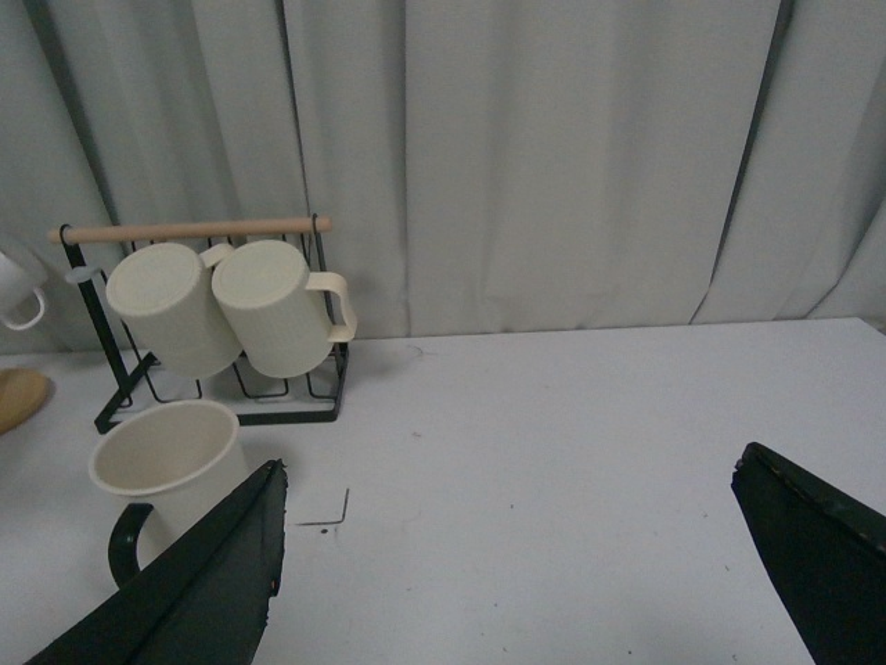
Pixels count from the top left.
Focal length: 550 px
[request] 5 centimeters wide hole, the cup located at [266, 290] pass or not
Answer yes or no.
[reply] No
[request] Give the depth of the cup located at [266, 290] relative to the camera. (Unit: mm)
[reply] It's roughly 428 millimeters from the lens.
